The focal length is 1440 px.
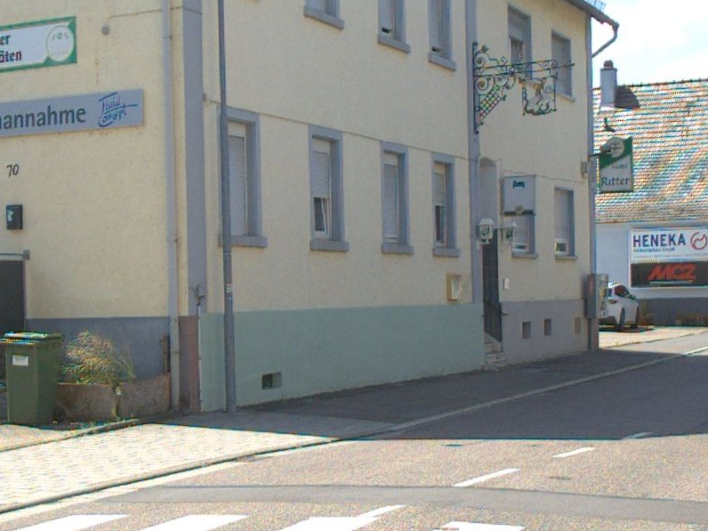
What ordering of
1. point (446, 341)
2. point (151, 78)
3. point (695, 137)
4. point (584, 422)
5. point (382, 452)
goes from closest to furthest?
point (382, 452)
point (584, 422)
point (151, 78)
point (446, 341)
point (695, 137)

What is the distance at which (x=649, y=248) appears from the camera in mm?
54460

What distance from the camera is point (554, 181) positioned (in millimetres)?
33470

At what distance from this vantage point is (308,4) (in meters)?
21.8

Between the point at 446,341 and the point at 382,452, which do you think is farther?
the point at 446,341

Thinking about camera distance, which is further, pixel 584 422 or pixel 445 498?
pixel 584 422

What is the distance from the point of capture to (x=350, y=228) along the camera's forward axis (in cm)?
2299

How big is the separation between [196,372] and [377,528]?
31.2 ft

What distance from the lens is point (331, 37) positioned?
22.7 meters

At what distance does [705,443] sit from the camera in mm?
14476

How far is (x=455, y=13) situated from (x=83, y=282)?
36.9 ft

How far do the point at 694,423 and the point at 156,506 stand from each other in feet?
25.6

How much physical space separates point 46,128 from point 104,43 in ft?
4.53

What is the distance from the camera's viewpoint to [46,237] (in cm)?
1935

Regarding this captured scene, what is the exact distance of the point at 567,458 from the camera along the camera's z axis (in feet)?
42.7

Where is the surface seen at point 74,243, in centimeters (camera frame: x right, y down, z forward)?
(-376, -29, 1917)

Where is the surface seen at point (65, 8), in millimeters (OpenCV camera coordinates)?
(-3888, -3300, 19339)

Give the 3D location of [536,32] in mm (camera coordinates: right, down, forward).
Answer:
(4098, -4977, 32491)

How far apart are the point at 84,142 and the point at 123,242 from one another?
1410 millimetres

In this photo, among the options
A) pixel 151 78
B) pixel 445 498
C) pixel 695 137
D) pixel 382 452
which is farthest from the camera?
pixel 695 137

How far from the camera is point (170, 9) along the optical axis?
18.6 meters

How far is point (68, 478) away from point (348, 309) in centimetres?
1032

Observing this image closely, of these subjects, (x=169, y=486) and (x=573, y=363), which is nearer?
(x=169, y=486)
